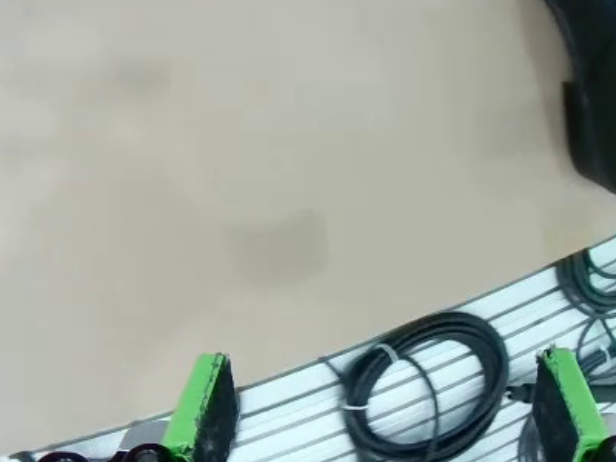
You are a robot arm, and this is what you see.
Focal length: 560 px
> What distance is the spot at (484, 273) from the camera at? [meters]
0.349m.
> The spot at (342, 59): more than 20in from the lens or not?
nope
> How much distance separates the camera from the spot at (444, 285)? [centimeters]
Looks like 34.5cm.
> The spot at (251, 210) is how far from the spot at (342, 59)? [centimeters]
~9.6cm
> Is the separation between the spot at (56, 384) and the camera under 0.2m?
nope
